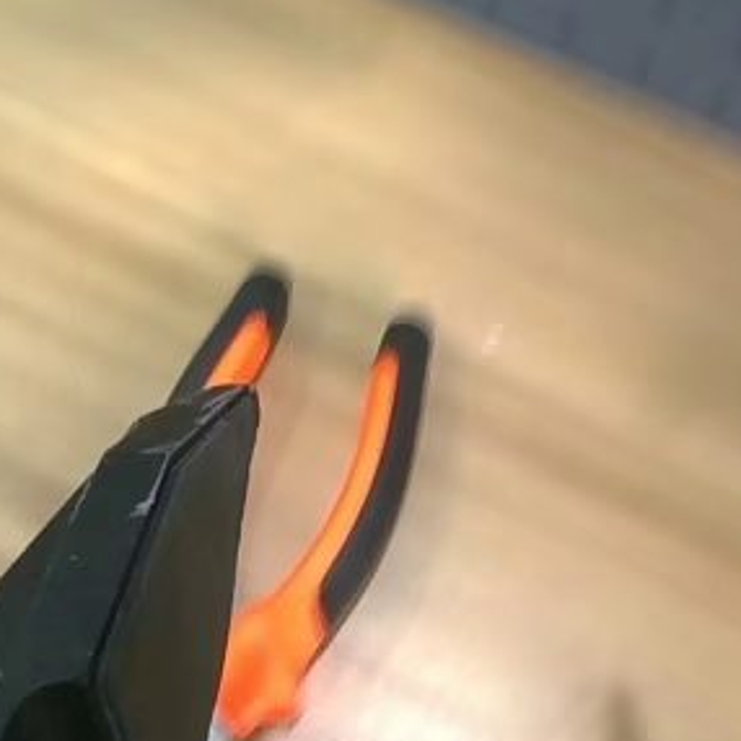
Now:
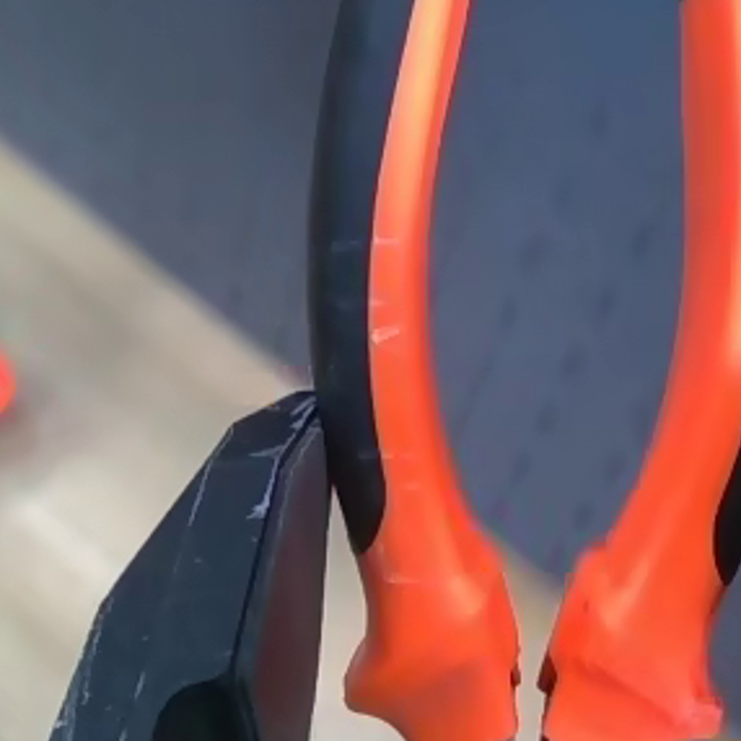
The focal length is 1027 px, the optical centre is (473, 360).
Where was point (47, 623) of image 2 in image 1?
out of view
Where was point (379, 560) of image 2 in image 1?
moved
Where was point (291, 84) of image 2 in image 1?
out of view
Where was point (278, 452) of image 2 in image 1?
on the gripper
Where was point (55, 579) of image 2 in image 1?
out of view
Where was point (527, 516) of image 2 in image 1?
out of view
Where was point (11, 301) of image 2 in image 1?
out of view
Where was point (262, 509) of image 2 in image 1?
on the gripper
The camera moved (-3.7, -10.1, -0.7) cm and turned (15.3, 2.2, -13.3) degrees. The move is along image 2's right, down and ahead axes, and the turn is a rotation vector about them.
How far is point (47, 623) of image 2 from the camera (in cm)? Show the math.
Match in image 1: out of view, so can't triangulate
Depth by eye: about 28.4 cm
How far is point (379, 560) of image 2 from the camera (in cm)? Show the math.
Match in image 1: it moved, so can't triangulate
Depth by eye: about 11.4 cm
